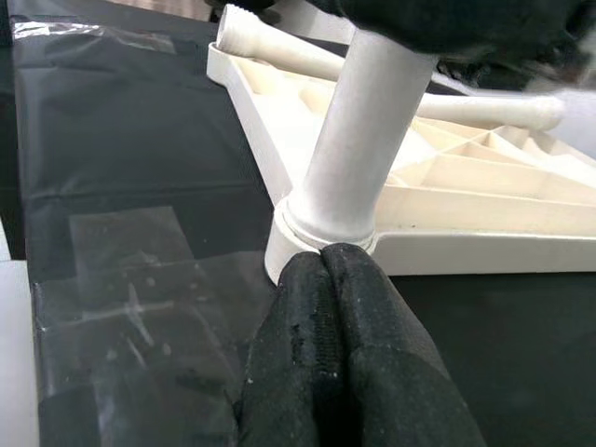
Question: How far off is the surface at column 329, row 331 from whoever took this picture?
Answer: 6.3 cm

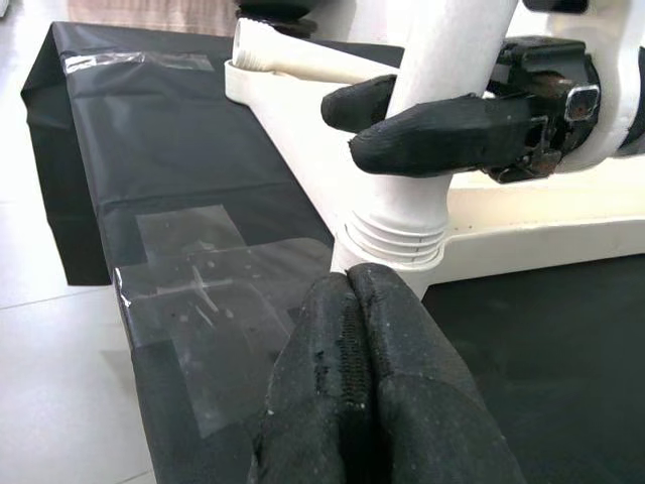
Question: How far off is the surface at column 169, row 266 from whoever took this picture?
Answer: 21.2 cm

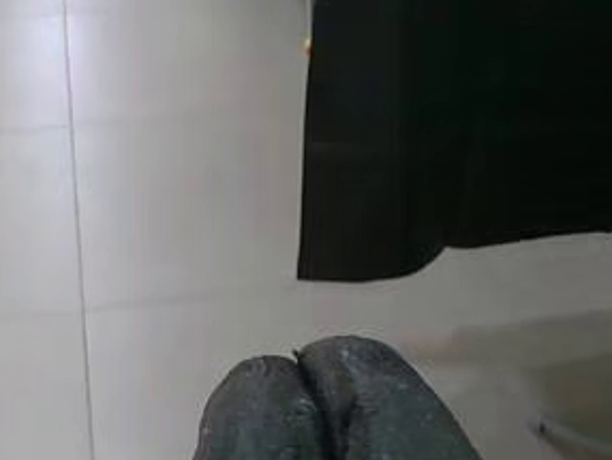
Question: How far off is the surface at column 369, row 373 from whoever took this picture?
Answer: 8.4 cm

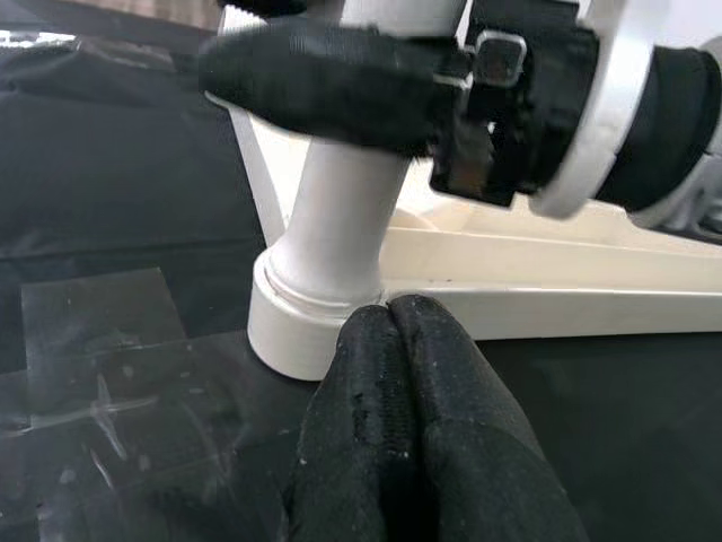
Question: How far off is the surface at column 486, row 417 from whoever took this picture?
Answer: 6.0 cm

